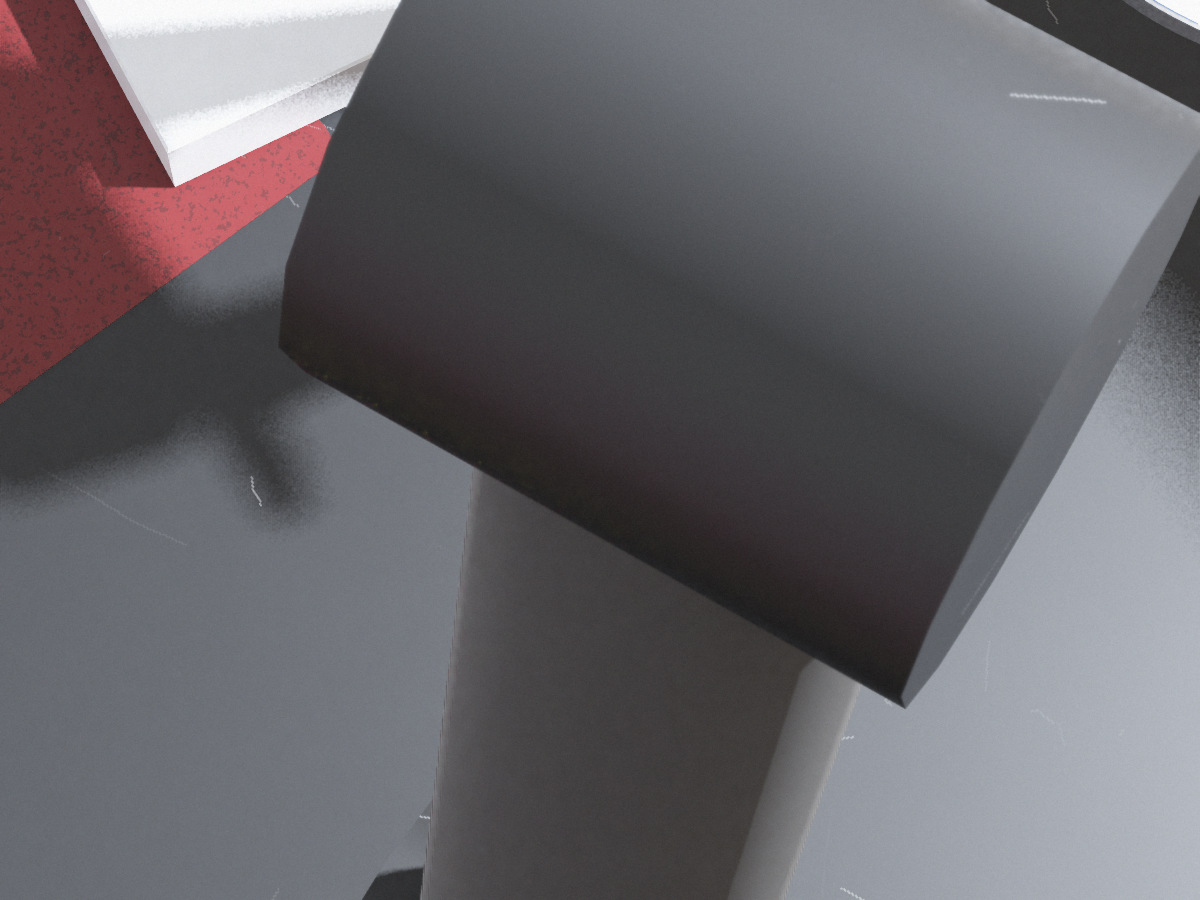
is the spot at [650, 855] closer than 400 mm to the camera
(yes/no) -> no
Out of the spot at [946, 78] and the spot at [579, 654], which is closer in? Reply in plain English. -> Depth-wise, of the spot at [946, 78] and the spot at [579, 654], the nearer is the spot at [946, 78].
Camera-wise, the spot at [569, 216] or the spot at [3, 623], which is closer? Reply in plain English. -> From the camera's viewpoint, the closer of the spot at [569, 216] and the spot at [3, 623] is the spot at [569, 216].
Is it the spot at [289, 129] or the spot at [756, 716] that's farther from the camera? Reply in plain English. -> Looking at the spot at [289, 129] and the spot at [756, 716], the one further back is the spot at [289, 129].
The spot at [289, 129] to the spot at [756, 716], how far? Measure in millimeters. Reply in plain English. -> The spot at [289, 129] and the spot at [756, 716] are 508 mm apart.
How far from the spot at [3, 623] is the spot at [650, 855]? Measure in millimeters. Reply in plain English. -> A string stretched from the spot at [650, 855] to the spot at [3, 623] would measure 423 mm.
